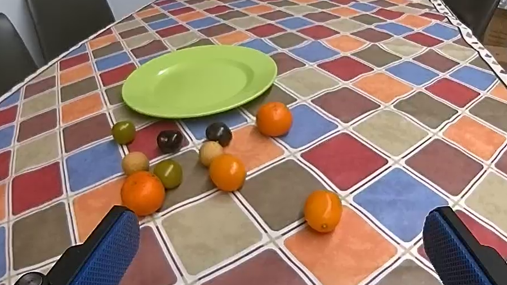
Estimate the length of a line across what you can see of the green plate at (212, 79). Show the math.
Physical size ~ 22.0 cm
Opposite edges: (121, 91), (276, 71)
Size in the image = sqrt((276 - 121)**2 + (91 - 71)**2) = 156 px
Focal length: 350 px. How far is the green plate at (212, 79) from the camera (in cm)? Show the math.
Depth = focal length * physical size / size in the image = 350 * 22.0 / 156 = 49.4 cm
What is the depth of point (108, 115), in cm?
43.1
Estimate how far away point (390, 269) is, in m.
0.23
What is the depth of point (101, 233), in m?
0.09
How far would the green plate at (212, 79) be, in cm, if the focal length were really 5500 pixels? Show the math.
Depth = focal length * physical size / size in the image = 5500 * 22.0 / 156 = 775.6 cm
